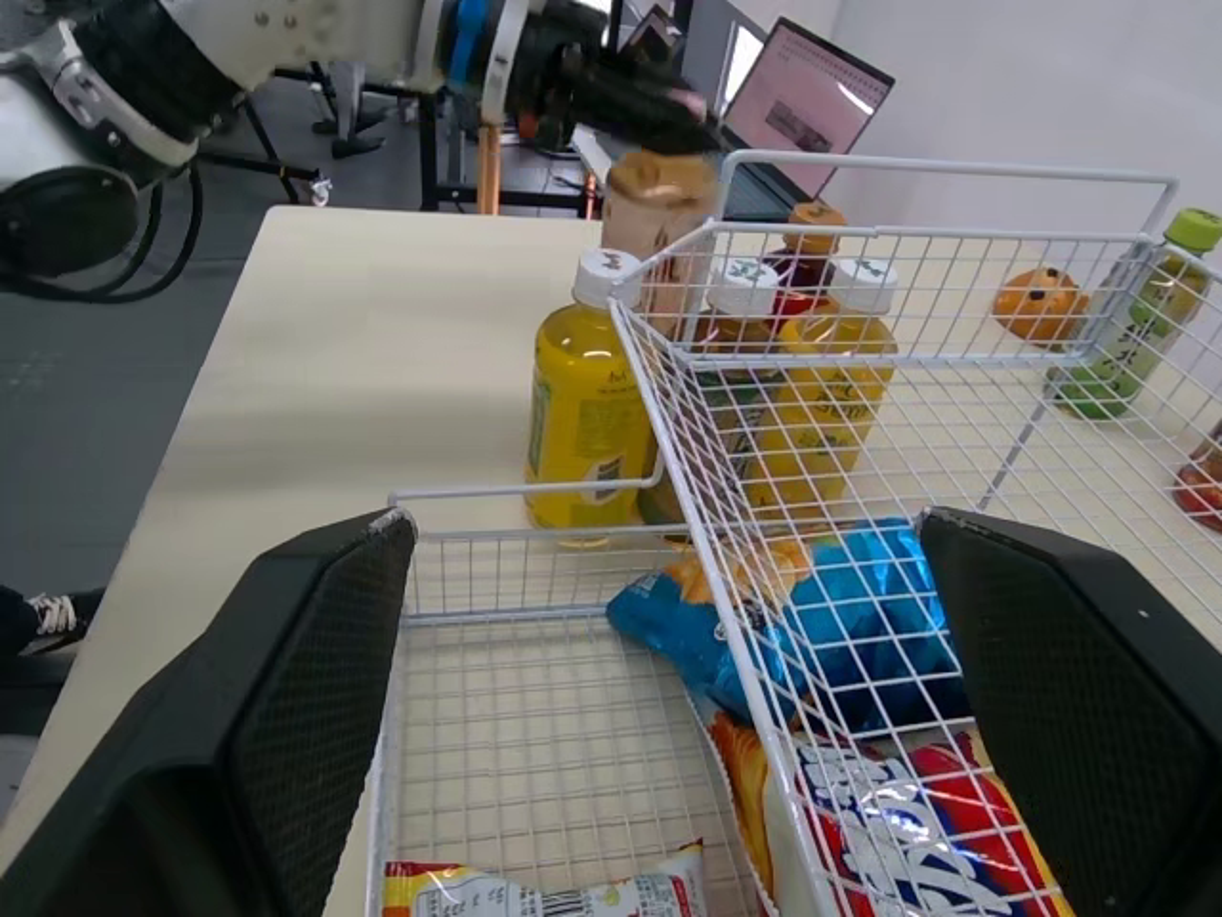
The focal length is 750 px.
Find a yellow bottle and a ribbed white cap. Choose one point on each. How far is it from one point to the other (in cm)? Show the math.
Yellow bottle: at (587, 409), depth ≈ 33.6 cm
Ribbed white cap: at (863, 285), depth ≈ 33.7 cm
Offset in the image plane ≈ 13.7 cm
Depth offset = 33.7 − 33.6 = 0.1 cm
Straight-line distance = √(offset in the image plane² + depth offset²) = √(13.7² + 0.1²) = 13.7 cm
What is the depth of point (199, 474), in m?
0.402
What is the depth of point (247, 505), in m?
0.389
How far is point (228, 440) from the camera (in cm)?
42.5
